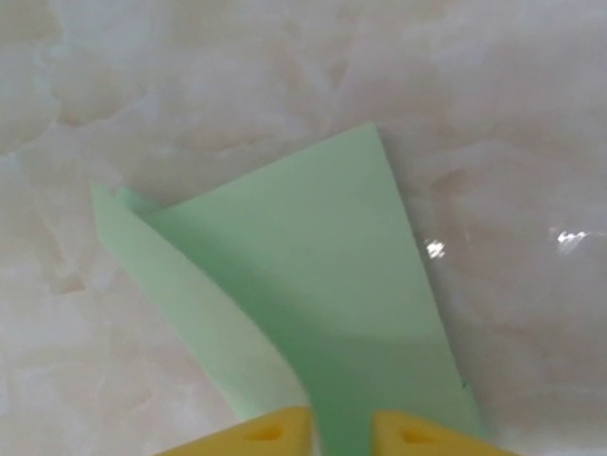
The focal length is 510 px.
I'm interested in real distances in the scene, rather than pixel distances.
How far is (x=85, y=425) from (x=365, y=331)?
3.41 inches

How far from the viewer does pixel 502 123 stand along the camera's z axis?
10.4 cm

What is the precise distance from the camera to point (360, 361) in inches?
4.48

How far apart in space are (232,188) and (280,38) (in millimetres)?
36

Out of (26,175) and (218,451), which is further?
(26,175)

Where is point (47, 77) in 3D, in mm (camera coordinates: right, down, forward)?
(-68, -40, 142)

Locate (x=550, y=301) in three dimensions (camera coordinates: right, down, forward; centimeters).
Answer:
(5.1, 1.5, 10.2)

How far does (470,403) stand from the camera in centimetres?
10.8

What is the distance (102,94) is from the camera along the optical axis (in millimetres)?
136

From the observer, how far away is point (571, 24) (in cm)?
9.9

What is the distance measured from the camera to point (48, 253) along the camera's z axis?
145mm

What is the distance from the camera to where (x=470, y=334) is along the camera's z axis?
0.108 metres

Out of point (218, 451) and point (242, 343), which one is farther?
point (242, 343)

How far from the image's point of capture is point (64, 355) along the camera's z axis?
145 millimetres

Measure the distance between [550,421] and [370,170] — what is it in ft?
0.217

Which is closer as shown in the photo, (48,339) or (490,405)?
(490,405)

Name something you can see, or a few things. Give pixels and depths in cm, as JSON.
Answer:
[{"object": "paper plane", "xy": [322, 267], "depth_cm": 11.6}]

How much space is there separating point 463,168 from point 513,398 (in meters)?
0.050
